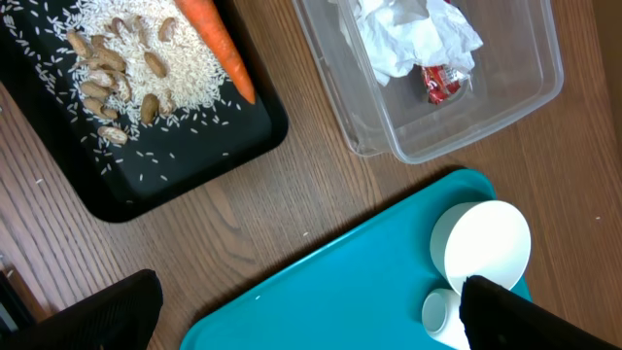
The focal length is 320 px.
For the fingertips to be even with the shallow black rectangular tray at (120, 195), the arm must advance 18.7 cm.
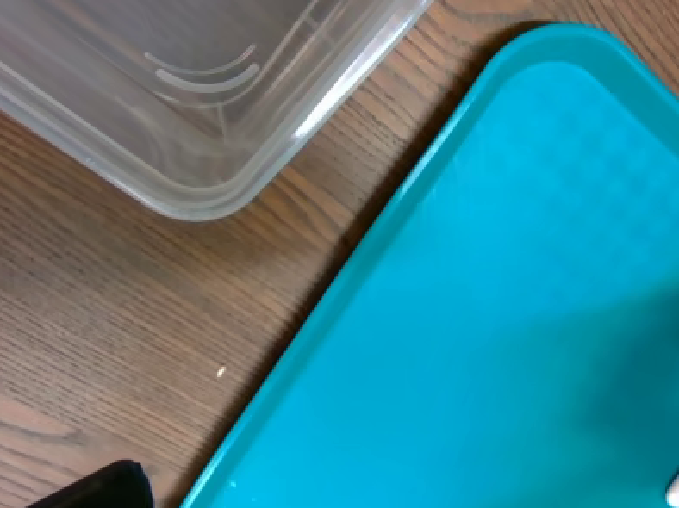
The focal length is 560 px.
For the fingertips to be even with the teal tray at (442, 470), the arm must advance 17.4 cm.
